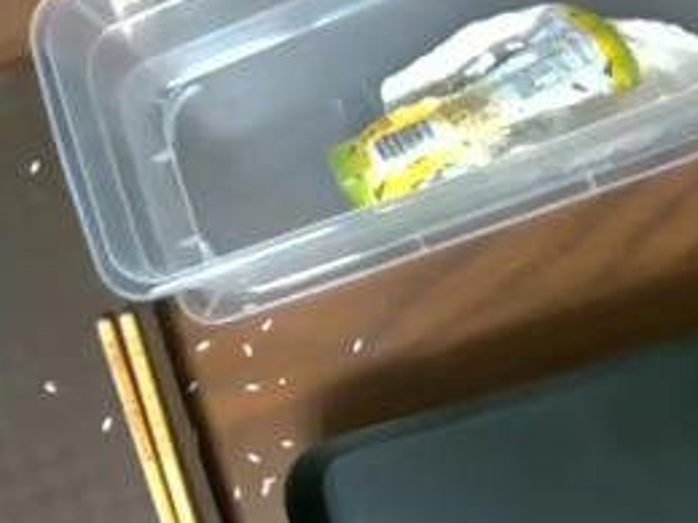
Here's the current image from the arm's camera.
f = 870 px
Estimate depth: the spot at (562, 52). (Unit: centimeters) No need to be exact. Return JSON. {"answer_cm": 38}
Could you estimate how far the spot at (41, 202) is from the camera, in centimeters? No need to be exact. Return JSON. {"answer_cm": 45}
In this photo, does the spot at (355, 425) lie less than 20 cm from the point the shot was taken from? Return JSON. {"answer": false}
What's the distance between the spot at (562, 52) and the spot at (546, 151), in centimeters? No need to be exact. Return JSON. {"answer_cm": 7}
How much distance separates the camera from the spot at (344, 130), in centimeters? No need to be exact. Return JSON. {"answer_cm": 43}
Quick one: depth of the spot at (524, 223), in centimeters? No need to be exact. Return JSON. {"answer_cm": 41}
